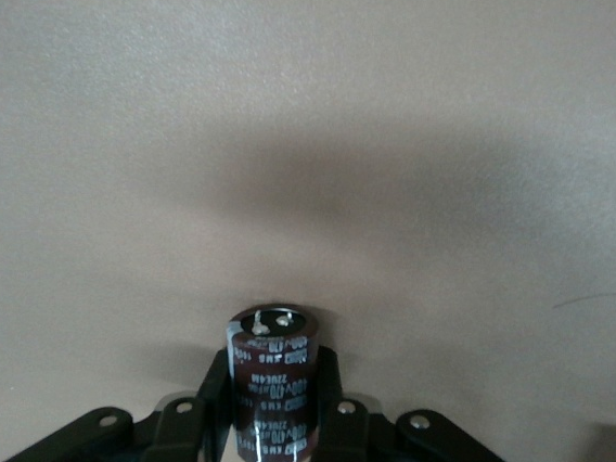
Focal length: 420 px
Q: At which pixel can you see a capacitor, and how far away, in metres? It may not be in the frame, in which case answer can't see it.
A: <270, 384>, 0.130 m
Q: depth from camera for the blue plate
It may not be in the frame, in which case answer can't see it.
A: can't see it
